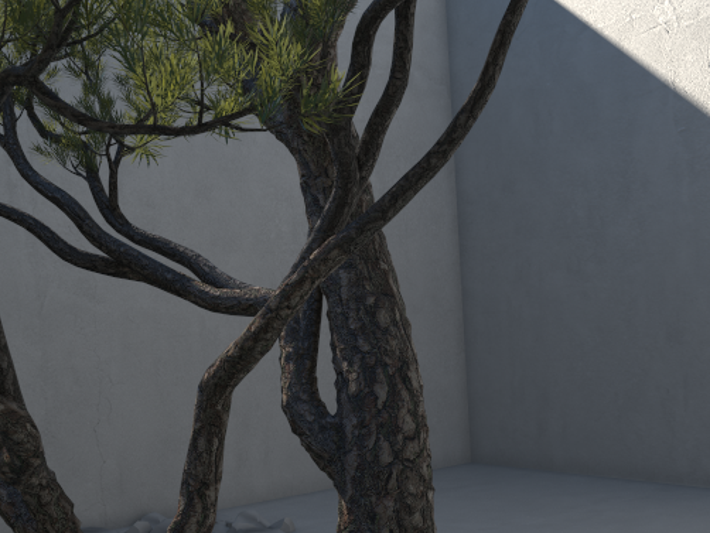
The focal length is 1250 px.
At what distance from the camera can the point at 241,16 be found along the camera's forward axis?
1.88 meters

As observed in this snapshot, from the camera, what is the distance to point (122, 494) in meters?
5.00

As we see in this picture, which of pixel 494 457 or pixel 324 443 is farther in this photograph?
pixel 494 457

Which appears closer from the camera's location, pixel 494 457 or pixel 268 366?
pixel 268 366

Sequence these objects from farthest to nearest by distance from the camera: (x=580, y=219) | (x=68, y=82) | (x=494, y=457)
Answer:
(x=494, y=457) → (x=580, y=219) → (x=68, y=82)

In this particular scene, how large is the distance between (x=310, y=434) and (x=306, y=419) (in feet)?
0.09

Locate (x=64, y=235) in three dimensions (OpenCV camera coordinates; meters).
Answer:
(-1.14, -0.12, 4.89)

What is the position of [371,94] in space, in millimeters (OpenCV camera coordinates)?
(76, -821, 5959)

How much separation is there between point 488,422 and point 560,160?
4.42 feet

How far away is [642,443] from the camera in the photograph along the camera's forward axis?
18.0 ft

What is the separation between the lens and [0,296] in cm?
470

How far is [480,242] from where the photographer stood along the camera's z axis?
20.3ft

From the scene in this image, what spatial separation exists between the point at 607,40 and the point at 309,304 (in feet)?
12.5

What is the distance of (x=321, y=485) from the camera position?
5.66 m

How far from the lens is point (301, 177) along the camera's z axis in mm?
2091

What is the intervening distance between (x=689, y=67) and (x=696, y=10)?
0.23m

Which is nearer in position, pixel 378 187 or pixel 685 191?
pixel 685 191

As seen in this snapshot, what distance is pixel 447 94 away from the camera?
6.29 m

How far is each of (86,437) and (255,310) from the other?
294 centimetres

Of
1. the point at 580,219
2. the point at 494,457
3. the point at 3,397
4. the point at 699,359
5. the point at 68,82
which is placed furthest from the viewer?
the point at 494,457

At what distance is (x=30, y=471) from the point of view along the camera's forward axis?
4.62ft

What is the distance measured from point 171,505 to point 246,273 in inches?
41.0

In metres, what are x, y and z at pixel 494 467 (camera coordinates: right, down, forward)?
(0.67, 0.97, 6.08)
